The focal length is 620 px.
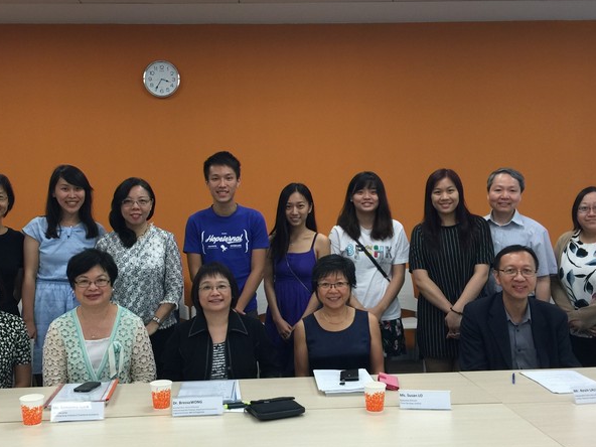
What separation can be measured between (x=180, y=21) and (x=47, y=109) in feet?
4.12

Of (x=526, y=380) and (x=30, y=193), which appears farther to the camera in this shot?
(x=30, y=193)

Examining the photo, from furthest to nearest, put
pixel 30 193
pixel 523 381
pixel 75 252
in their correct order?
pixel 30 193 → pixel 75 252 → pixel 523 381

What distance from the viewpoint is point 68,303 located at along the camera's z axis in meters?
3.13

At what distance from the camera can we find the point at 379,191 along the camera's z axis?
10.8 ft

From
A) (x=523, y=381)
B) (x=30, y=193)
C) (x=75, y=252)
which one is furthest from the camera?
(x=30, y=193)

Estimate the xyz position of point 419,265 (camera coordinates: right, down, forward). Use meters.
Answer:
(0.63, 0.22, 3.27)

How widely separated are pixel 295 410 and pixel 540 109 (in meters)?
4.05

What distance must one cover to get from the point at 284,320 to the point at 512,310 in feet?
3.76

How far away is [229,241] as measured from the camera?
3328mm

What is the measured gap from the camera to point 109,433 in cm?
193

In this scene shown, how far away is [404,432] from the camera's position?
1.95m

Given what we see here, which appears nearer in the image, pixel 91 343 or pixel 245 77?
pixel 91 343

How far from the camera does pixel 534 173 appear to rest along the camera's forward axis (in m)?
5.26

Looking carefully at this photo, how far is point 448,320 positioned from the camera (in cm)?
314

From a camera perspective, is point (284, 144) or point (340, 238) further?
point (284, 144)

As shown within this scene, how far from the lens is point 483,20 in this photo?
5.15m

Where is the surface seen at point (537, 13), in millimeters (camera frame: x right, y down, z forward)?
(1867, -1642, 5016)

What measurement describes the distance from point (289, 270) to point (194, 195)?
1.90 meters

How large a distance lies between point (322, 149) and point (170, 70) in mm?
1369

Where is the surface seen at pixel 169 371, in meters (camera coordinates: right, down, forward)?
(-0.58, 0.67, 2.74)

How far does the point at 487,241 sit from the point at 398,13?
2.36m

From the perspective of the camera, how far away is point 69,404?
2.04 m
